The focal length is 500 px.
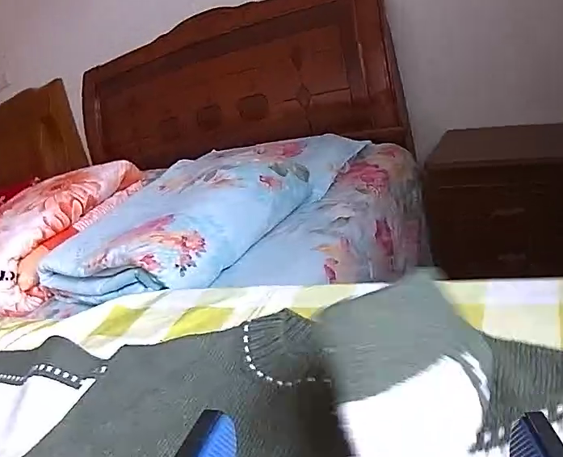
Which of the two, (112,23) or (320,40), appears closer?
(320,40)

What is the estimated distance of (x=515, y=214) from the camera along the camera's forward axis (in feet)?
4.255

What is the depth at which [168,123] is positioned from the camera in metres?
2.035

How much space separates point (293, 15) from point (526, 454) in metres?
1.760

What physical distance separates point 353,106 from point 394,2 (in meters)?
0.393

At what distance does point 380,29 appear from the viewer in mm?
1523

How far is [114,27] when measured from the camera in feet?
6.846

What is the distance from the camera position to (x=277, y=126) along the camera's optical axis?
1801mm

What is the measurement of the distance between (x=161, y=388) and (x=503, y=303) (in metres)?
0.269

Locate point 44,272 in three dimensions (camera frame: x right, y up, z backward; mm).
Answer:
(-594, -92, -1136)

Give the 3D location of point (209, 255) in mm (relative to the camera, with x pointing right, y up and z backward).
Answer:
(-145, -52, -991)

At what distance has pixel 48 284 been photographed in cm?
112.6

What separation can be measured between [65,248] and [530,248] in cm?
126.4

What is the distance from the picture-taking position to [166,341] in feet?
1.364

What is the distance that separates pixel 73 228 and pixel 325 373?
1.180 m

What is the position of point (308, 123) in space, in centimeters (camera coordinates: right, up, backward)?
(8.7, 37.1, -174.1)

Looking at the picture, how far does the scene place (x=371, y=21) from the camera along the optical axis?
152.9cm

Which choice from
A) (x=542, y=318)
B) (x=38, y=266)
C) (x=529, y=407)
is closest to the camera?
(x=529, y=407)

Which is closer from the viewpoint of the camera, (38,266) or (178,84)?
(38,266)

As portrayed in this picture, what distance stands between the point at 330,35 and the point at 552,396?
1.576m

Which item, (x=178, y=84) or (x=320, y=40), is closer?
(x=320, y=40)

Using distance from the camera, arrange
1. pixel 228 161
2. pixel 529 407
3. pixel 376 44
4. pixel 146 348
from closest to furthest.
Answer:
1. pixel 529 407
2. pixel 146 348
3. pixel 228 161
4. pixel 376 44

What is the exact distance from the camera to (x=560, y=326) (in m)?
0.299
